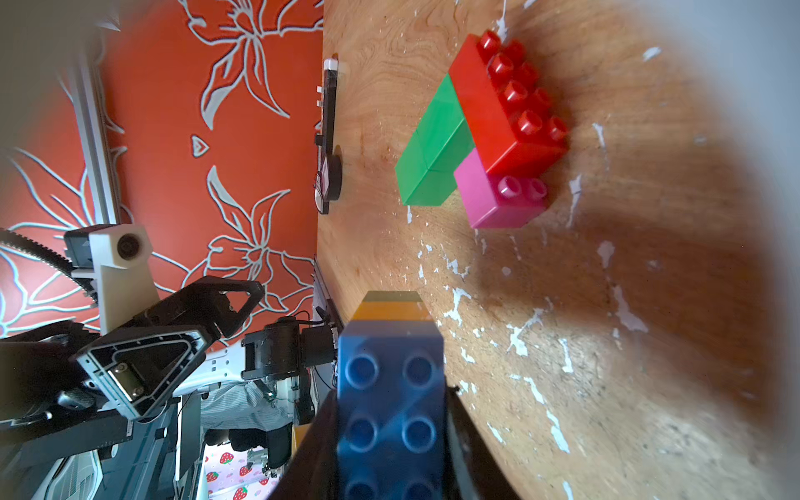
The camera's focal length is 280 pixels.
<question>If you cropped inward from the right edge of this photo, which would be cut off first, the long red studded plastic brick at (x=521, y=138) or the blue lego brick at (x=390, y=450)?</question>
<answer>The long red studded plastic brick.</answer>
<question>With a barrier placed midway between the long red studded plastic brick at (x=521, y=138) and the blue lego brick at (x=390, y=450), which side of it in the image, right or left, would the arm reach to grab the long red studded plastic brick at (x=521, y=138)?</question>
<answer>Right.</answer>
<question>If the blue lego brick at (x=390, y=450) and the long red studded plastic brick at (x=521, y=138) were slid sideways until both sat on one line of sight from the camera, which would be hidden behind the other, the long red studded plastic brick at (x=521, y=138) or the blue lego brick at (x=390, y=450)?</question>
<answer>The long red studded plastic brick.</answer>
